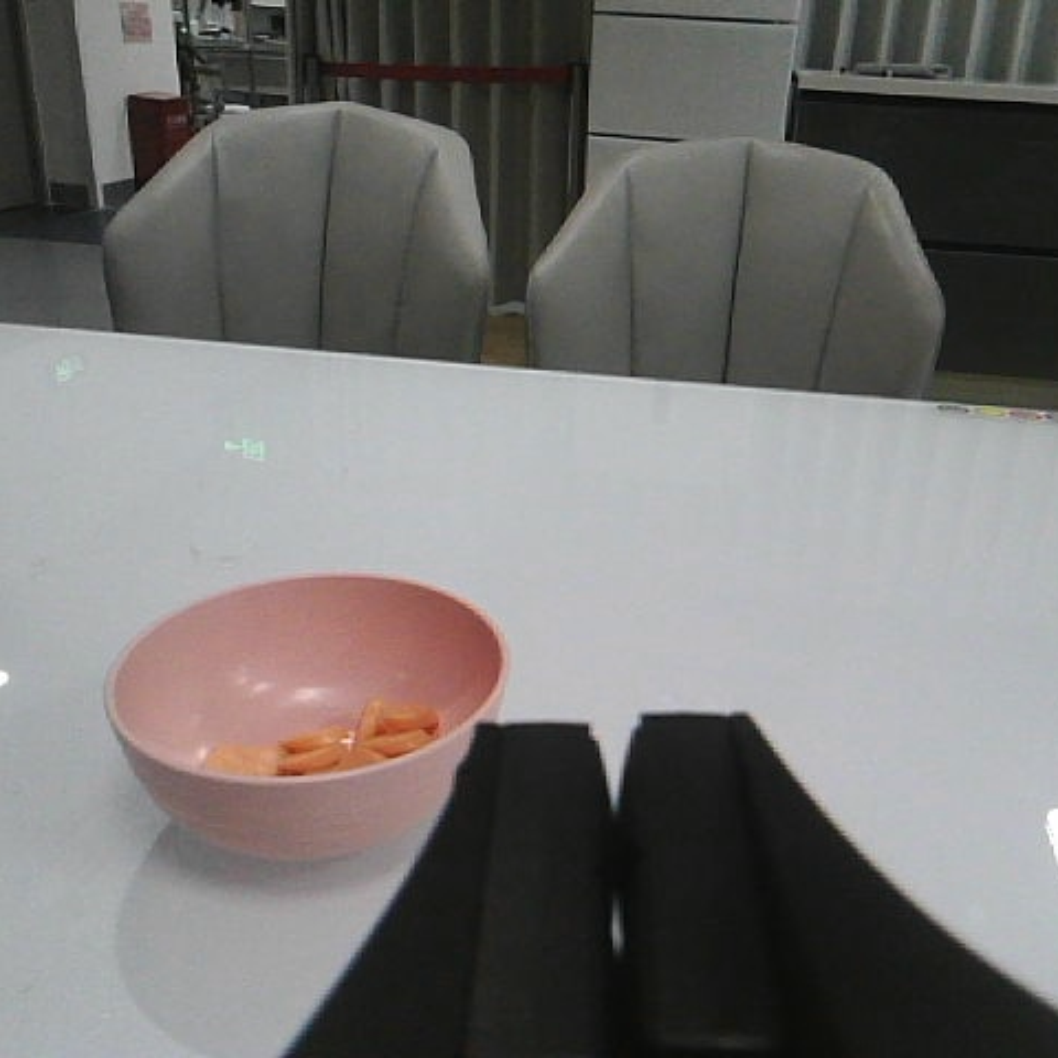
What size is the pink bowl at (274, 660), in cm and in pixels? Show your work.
Real size: about 12.4 cm
Opposite edges: (109, 717), (494, 717)
Apparent size = 494 - 109 = 385 px
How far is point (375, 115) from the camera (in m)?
1.391
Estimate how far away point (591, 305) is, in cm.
127.4
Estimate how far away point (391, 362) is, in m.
0.924
